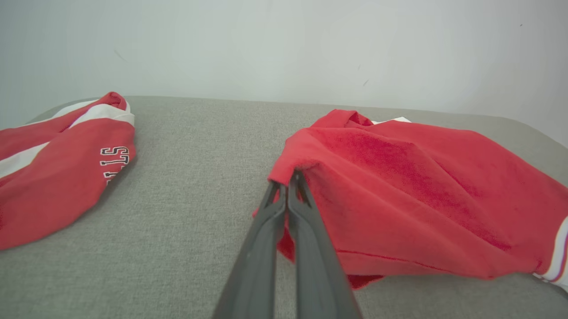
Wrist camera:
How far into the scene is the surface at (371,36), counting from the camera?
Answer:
Estimated at 47.9 cm.
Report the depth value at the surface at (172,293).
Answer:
Its depth is about 14.0 cm.
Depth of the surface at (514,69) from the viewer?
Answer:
I'd estimate 57.5 cm.
